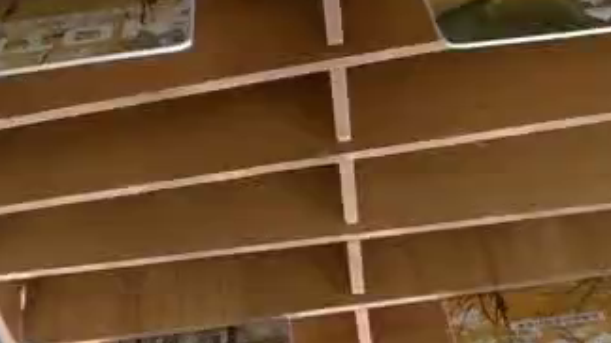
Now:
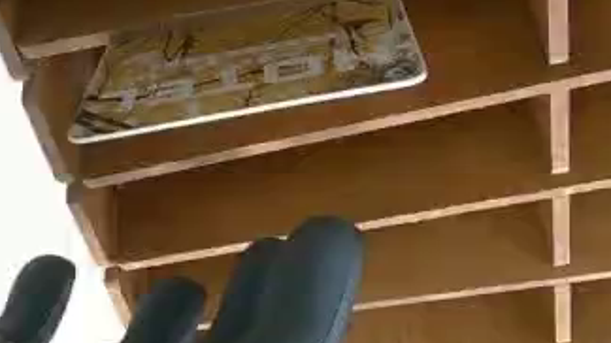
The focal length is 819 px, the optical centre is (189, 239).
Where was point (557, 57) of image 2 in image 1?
[333, 39]
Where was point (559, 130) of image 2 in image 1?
[340, 104]
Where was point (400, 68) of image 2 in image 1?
[171, 37]
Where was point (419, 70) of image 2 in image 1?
[186, 39]
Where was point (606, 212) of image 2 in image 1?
[389, 177]
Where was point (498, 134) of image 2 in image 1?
[293, 105]
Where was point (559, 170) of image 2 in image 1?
[343, 138]
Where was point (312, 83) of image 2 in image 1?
[99, 47]
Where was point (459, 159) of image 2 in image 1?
[263, 127]
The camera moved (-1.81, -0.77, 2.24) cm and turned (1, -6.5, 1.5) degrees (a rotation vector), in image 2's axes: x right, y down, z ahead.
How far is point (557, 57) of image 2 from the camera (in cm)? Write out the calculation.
Match in image 1: (333, 39)
Lens distortion: small
With the camera's turn undone = (333, 39) rotated by (-1, 6.5, -1.5) degrees = (425, 44)
Parallax in x = 425 - 557 = -132 px
Pixels from centre = 425 - 189 = 236 px
Depth = (focal length * move right - pixels from centre * move ahead) / parallax = (819 * (-1.81) - 236 * 2.24) / (-132) = (-1482.39 - 528.64) / (-132) = -2011.03 / (-132) = 15.2 cm
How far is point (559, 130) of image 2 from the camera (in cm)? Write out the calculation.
Match in image 1: (340, 104)
Lens distortion: small
With the camera's turn undone = (340, 104) rotated by (-1, 6.5, -1.5) degrees = (434, 110)
Parallax in x = 434 - 559 = -125 px
Pixels from centre = 434 - 189 = 245 px
Depth = (focal length * move right - pixels from centre * move ahead) / parallax = (819 * (-1.81) - 245 * 2.24) / (-125) = (-1482.39 - 548.8) / (-125) = -2031.19 / (-125) = 16.2 cm
